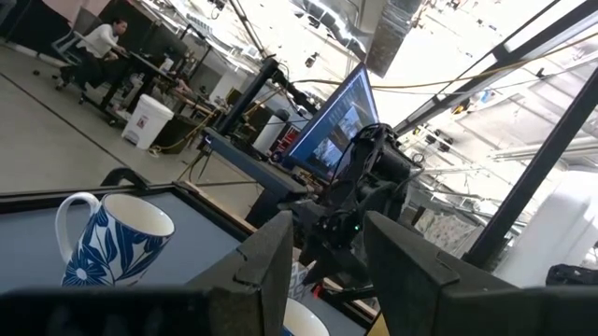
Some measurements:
(1) Am I closer to the handle seen at (65, 252) or to the blue-patterned mug?
Solution: the blue-patterned mug
